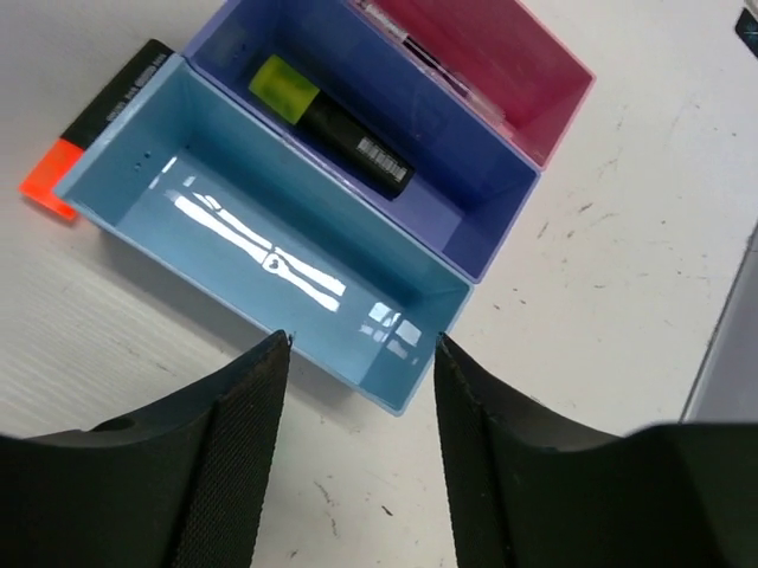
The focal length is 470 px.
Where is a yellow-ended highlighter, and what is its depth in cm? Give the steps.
Pixel: (290, 95)
Endpoints: (259, 69), (404, 187)
Size in the image = sqrt((404 - 259)^2 + (187 - 69)^2) = 187 px
Physical size: about 10.5 cm
Distance = focal length * physical size / size in the image = 470 * 10.5 / 187 = 26.4 cm
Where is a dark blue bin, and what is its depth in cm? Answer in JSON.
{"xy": [467, 192], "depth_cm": 29.4}
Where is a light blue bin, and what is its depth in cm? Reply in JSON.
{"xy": [187, 178], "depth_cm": 25.1}
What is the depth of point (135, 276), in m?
0.243
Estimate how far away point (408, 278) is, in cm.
26.7
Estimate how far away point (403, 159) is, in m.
0.284
